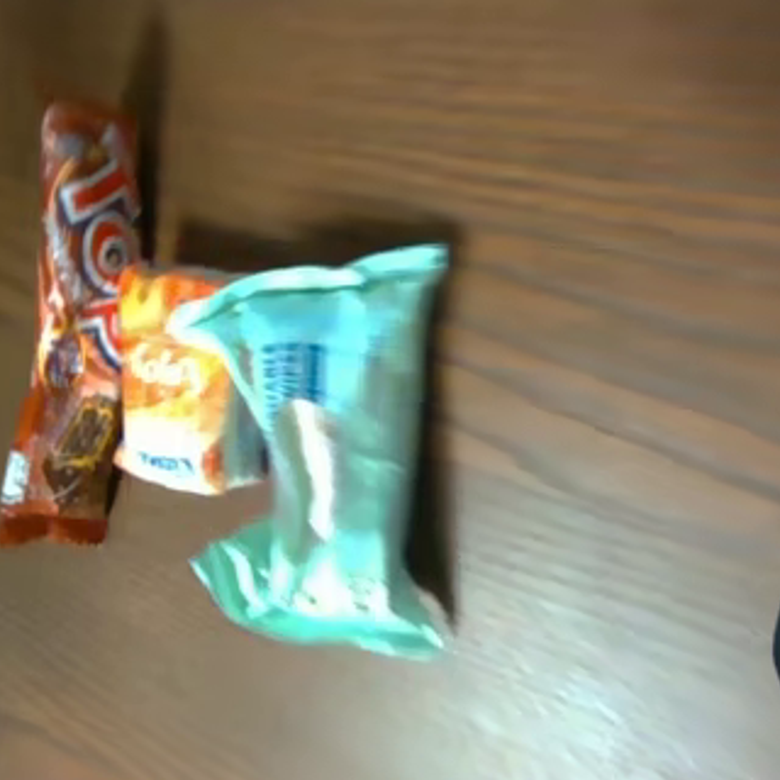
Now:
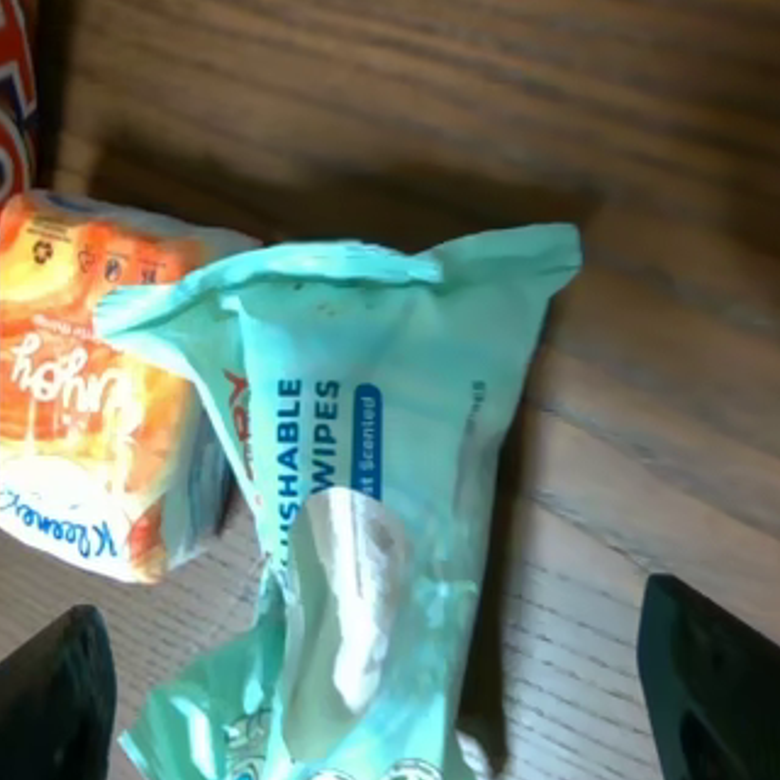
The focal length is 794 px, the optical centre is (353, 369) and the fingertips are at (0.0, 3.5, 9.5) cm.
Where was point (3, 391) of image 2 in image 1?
[127, 380]
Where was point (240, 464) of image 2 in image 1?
[250, 399]
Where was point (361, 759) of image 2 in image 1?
[328, 568]
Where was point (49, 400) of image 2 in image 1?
[152, 382]
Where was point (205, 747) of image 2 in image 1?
[247, 580]
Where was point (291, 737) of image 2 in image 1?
[285, 552]
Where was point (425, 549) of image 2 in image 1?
[354, 437]
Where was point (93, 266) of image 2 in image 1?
[171, 301]
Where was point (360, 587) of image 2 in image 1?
[320, 464]
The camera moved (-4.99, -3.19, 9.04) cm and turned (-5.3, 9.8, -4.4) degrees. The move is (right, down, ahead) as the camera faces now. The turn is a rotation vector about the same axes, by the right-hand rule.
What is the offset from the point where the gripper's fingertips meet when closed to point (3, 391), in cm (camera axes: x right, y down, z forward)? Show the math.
Same point in image 1: (127, 380)
Lens distortion: small
With the camera's turn undone = (127, 380) rotated by (5.3, -9.8, 4.4) degrees = (-27, 280)
Shift in y = 280 − 391 = -111 px
Pixels from centre = 280 − 369 = -89 px
Depth = (focal length × move down − pixels from centre × move ahead) ÷ shift = (794 × (-3.19) − (-89) × 9.04) ÷ (-111) = (-2532.86 − (-804.56)) ÷ (-111) = -1728.3 ÷ (-111) = 15.6 cm
Right of the camera = (x − centre x) × depth ÷ focal length = (3 − 353) × 15.6 ÷ 794 = -6.9 cm
Down from the camera = (y − centre y) × depth ÷ focal length = (391 − 369) × 15.6 ÷ 794 = 0.4 cm
Offset = (right, down, depth) − fingertips = (-6.9, 0.4, 15.6) − (0.0, 3.5, 9.5) = (-6.9, -3.1, 6.1) cm
Between the fingers? no
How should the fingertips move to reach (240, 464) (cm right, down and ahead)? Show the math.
Same point in image 1: (250, 399)
Lens distortion: small
With the camera's turn undone = (250, 399) rotated by (5.3, -9.8, 4.4) degrees = (108, 311)
Shift in y = 311 − 464 = -153 px
Pixels from centre = 311 − 369 = -58 px
Depth = (focal length × move down − pixels from centre × move ahead) ÷ shift = (794 × (-3.19) − (-58) × 9.04) ÷ (-153) = (-2532.86 − (-524.32)) ÷ (-153) = -2008.54 ÷ (-153) = 13.1 cm
Right of the camera = (x − centre x) × depth ÷ focal length = (240 − 353) × 13.1 ÷ 794 = -1.9 cm
Down from the camera = (y − centre y) × depth ÷ focal length = (464 − 369) × 13.1 ÷ 794 = 1.6 cm
Offset = (right, down, depth) − fingertips = (-1.9, 1.6, 13.1) − (0.0, 3.5, 9.5) = (-1.9, -1.9, 3.6) cm
Between the fingers? no
